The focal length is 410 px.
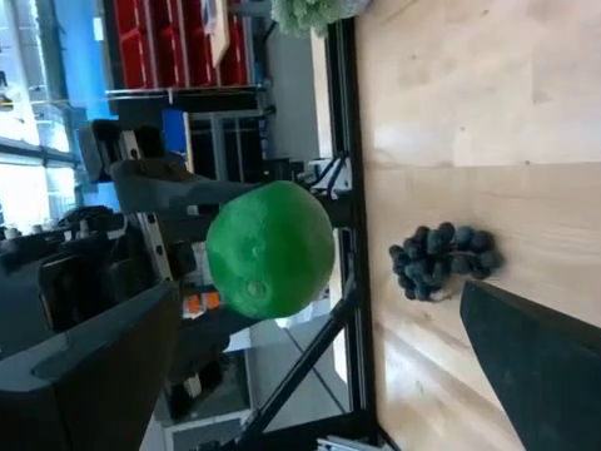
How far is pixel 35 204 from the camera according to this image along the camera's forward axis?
3.814m

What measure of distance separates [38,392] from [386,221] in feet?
1.777

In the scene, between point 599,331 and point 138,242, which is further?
point 138,242

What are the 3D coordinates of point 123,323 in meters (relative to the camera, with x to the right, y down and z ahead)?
(-0.034, 0.019, 0.077)

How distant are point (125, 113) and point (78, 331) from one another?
14.462 feet

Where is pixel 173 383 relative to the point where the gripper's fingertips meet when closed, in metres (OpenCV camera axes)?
(-0.076, 0.070, 0.112)

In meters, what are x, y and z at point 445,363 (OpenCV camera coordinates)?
(0.168, 0.161, 0.477)

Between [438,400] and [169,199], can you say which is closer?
[169,199]

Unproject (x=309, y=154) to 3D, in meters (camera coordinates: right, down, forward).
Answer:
(0.071, -0.575, 3.303)

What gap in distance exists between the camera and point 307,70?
10.275 feet

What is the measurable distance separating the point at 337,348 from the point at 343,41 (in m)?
0.555

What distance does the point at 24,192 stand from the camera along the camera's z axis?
368.0cm

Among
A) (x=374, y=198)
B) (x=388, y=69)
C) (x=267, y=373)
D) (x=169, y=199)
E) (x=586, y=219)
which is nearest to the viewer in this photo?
(x=169, y=199)

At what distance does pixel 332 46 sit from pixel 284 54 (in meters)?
3.263

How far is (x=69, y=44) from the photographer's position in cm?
395.4

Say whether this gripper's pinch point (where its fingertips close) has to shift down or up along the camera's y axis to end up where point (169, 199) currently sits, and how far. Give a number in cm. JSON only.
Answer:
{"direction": "up", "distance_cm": 3.3}

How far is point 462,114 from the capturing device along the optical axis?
0.401m

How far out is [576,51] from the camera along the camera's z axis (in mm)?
285

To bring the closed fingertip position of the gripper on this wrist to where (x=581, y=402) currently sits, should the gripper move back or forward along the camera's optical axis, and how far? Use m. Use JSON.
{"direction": "back", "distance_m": 0.038}

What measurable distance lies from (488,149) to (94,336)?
14.82 inches

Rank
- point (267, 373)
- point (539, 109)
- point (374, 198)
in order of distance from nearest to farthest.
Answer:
point (539, 109)
point (374, 198)
point (267, 373)

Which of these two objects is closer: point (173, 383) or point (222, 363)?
point (173, 383)

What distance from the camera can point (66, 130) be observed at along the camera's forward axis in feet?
13.334

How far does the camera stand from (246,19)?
4001 millimetres

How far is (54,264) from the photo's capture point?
0.641 ft

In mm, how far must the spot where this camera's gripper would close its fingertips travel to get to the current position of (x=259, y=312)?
83

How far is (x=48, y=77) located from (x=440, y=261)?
4.694 m
